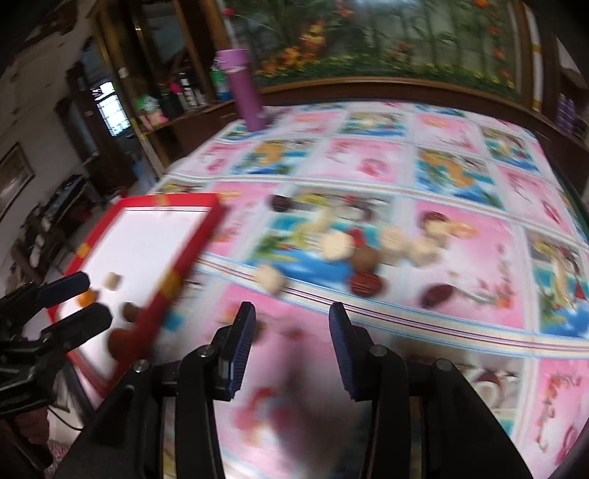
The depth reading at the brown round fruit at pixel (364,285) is 6.2 inches.
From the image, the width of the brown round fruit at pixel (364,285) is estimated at 1.0 inches.
